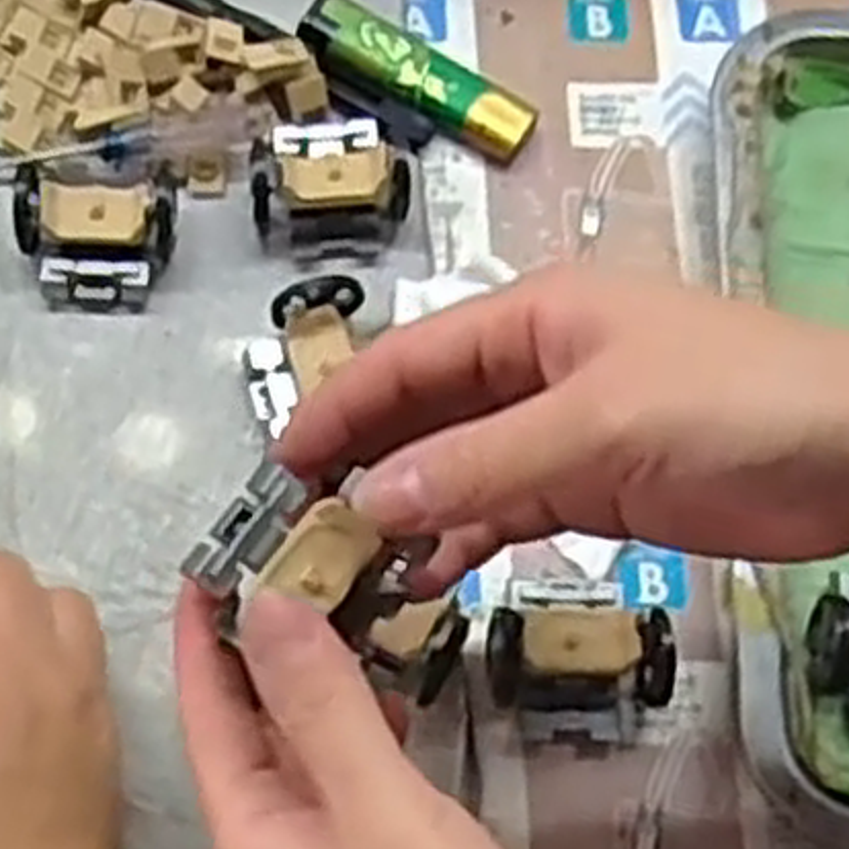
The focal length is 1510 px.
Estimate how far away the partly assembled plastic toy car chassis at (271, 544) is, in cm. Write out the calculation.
Opposite edges: (340, 495), (226, 636)
Physical span ≈ 4.0 cm
Span in the image = √((340 − 226)² + (636 − 495)²) = 181 px
Distance from the camera = focal length × physical span ÷ span in the image = 1510 × 4.0 ÷ 181 = 33.4 cm
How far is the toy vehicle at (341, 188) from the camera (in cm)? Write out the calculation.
Opposite edges: (249, 188), (413, 188)
Physical span ≈ 5.0 cm
Span in the image = 413 − 249 = 164 px
Distance from the camera = focal length × physical span ÷ span in the image = 1510 × 5.0 ÷ 164 = 46.0 cm
